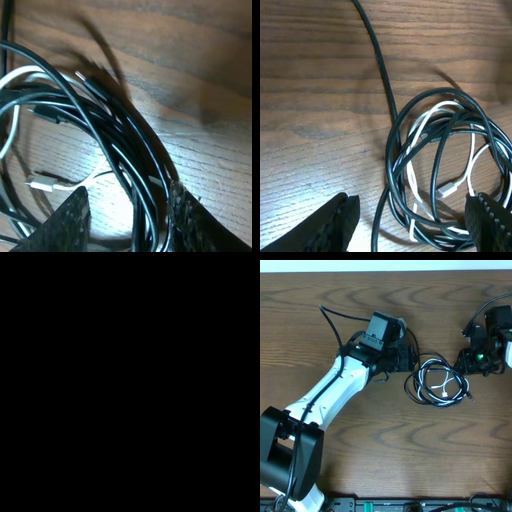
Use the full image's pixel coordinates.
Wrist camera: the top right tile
does the white plug at (449, 188) fall within 290 millimeters of gripper tips
Reply YES or NO.
Answer:
YES.
